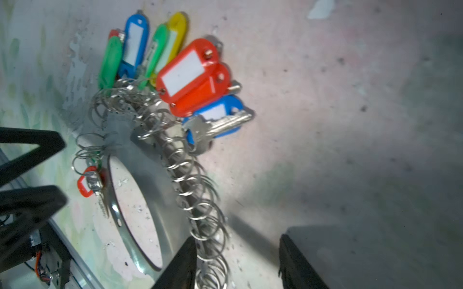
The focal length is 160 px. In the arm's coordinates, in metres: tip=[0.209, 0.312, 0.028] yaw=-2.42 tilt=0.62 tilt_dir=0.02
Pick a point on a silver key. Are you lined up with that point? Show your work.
Silver key: at (205, 130)
Going straight down, the gripper lands at: (243, 231)
Error right in the image ≈ -0.024 m
Error up in the image ≈ 0.061 m
Image right, in the arm's axes = (cos(yaw), sin(yaw)) = (cos(-2.42), sin(-2.42)) = (-0.751, -0.661)
Image up, in the arm's axes = (-sin(yaw), cos(yaw)) = (0.661, -0.751)
Move = error right * image right + error up * image up = -0.024 * (-0.751, -0.661) + 0.061 * (0.661, -0.751) = (0.058, -0.030) m
Goal = tip + move = (0.209, 0.312) + (0.058, -0.030) = (0.267, 0.282) m
Distance to move = sqrt(0.058^2 + (-0.030)^2) = 0.065 m
Lined up (within 0.02 m)? 0.065 >= 0.02, so no
